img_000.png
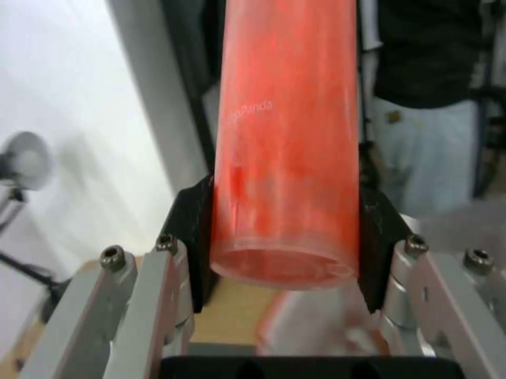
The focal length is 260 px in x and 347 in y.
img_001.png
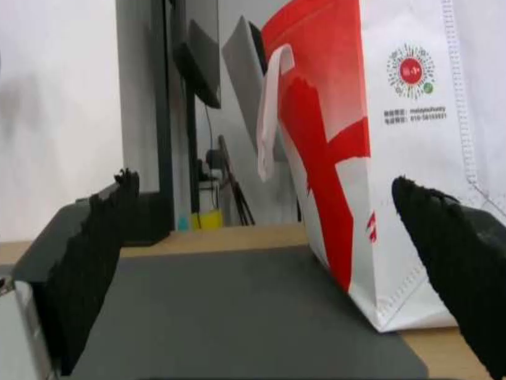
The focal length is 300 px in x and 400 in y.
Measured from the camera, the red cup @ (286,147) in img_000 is 9.1 centimeters away.
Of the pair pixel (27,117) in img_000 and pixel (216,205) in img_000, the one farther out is pixel (27,117) in img_000.
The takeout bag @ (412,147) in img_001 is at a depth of 28.9 centimeters.
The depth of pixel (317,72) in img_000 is 9.6 centimeters.
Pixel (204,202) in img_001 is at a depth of 189.7 centimeters.
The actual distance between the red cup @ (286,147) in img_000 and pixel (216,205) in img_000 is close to 3.4 centimeters.
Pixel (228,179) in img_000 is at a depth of 9.9 centimeters.
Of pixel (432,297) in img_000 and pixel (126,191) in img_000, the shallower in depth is pixel (432,297) in img_000.
